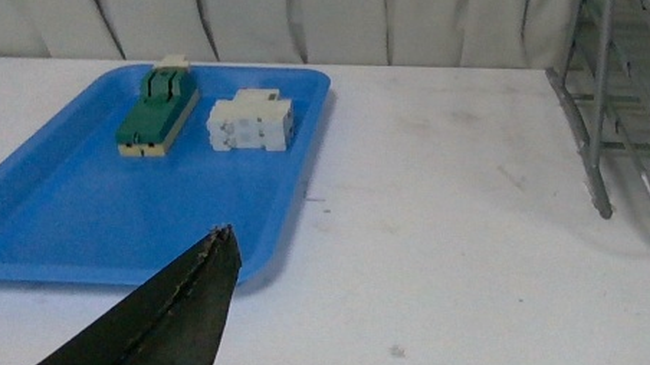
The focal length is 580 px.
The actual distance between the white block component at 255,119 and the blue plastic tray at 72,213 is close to 18 centimetres.
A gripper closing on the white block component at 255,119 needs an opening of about 8 centimetres.
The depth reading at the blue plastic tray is 51 centimetres.
